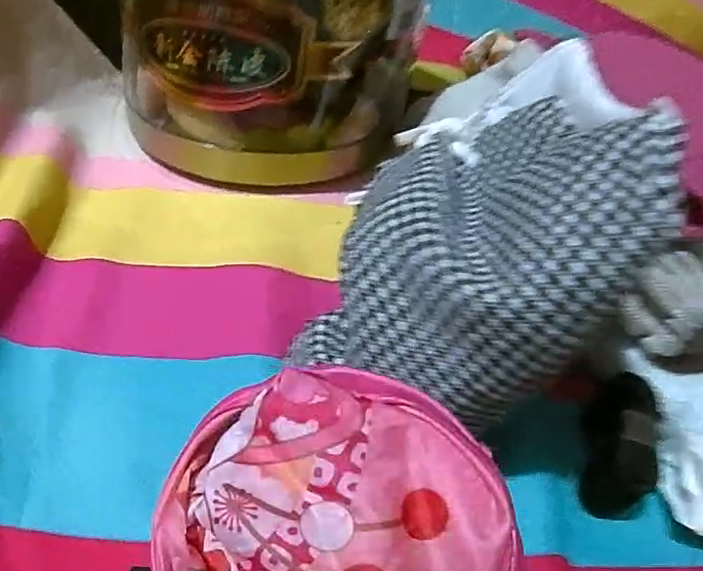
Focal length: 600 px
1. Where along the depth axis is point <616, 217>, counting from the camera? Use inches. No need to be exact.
5 in
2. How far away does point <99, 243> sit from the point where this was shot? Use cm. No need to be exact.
23 cm
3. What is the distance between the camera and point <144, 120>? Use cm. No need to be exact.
26 cm
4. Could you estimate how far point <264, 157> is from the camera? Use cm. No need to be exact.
26 cm
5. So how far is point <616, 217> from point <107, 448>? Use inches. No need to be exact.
7 in
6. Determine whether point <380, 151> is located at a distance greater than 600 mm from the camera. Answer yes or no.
no
